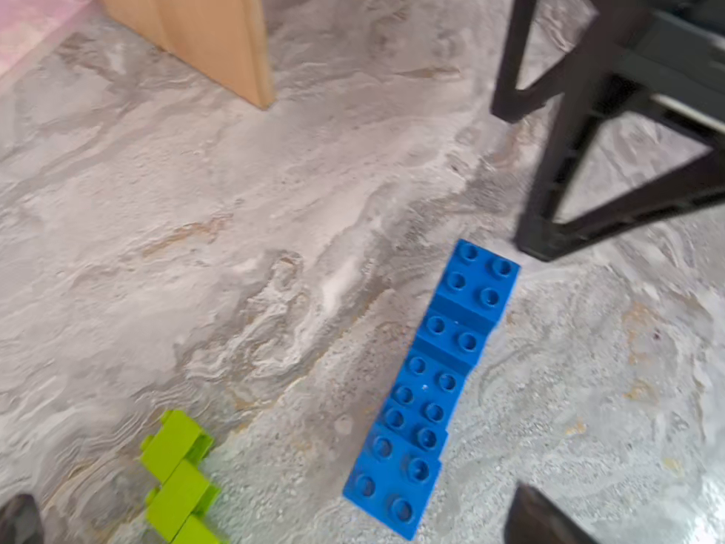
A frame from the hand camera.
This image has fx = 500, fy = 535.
How far is the spot at pixel [723, 107] from the spot at pixel [221, 426] in metres?
0.266 m
Estimate the camera's range to the spot at pixel [511, 349]. (in metres)
0.324 m
which of the spot at pixel [221, 426] and the spot at pixel [723, 107] does the camera see from farther away
the spot at pixel [221, 426]
Camera distance of the spot at pixel [284, 439] in metres?
0.296 m
Calculate the distance from the spot at pixel [278, 395] to the spot at pixel [572, 437]. (in metres)
0.165 m
